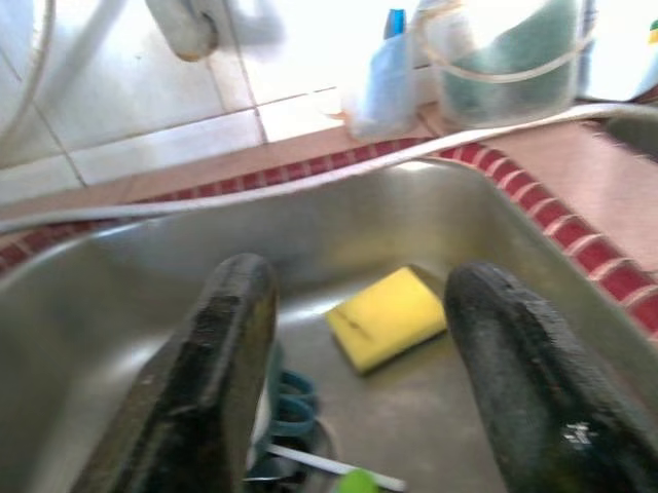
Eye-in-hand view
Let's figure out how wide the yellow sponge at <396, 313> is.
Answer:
About 0.094 m, judging by the image.
